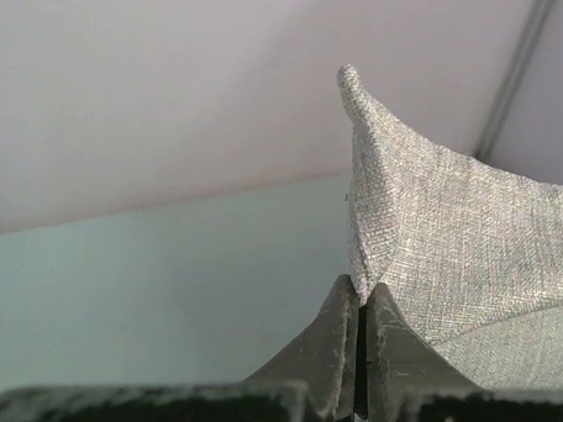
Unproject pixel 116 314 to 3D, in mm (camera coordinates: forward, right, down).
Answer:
(731, -210, 136)

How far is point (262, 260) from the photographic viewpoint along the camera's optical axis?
830 mm

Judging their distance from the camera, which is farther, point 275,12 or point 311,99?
point 311,99

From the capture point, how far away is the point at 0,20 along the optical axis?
659 mm

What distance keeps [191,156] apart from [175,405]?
0.85 metres

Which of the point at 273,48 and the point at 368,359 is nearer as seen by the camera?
the point at 368,359

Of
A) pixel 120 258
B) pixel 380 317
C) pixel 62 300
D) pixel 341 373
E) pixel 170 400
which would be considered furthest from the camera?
pixel 120 258

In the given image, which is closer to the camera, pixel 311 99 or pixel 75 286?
pixel 75 286

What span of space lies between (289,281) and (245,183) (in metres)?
0.23

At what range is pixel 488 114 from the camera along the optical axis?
111.3 cm

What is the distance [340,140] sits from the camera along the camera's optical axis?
0.98m

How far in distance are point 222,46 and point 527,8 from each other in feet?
1.98

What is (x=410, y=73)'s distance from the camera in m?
0.95

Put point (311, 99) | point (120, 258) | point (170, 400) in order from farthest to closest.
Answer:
point (311, 99) > point (120, 258) > point (170, 400)

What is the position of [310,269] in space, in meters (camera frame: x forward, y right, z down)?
(0.823, 0.047, 0.091)

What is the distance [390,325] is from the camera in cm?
10.3

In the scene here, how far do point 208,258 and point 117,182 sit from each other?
0.18 m

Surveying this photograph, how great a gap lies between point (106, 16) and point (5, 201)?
0.30 m

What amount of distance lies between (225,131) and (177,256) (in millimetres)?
209

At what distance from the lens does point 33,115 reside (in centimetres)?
73.8

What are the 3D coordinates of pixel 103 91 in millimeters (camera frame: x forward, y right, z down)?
(753, -230, -156)

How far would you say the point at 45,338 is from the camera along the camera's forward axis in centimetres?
69.2

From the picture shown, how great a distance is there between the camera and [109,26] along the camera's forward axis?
0.71m
